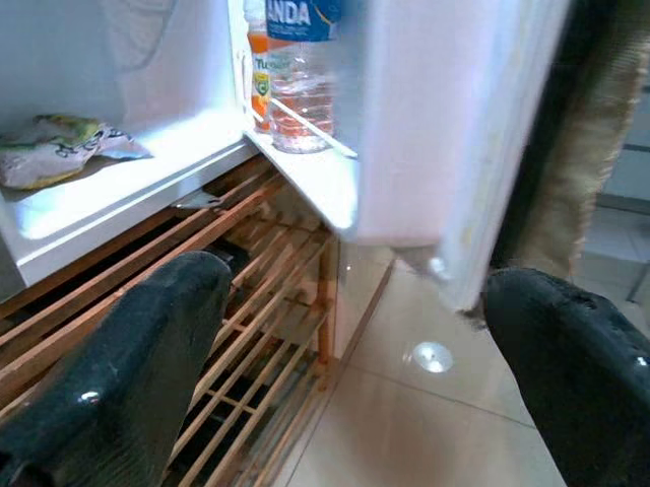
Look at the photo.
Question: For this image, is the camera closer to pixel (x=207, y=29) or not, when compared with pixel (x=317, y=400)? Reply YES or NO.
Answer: YES.

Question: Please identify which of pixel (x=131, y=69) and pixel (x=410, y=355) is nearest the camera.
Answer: It looks like pixel (x=131, y=69) is nearer.

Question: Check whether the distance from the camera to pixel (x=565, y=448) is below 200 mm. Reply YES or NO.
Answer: YES.

